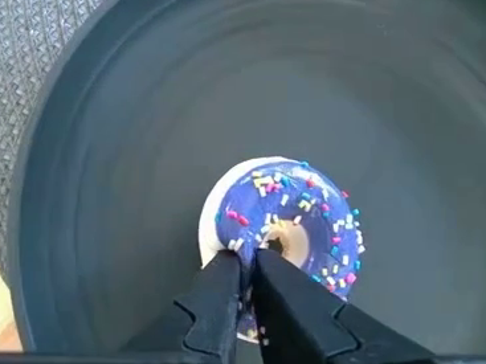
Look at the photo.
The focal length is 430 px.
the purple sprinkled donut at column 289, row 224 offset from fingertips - 0.011 m to the right; 0.011 m up; 0.004 m forward
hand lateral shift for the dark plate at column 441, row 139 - 0.077 m to the right
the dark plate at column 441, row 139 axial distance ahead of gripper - 0.060 m
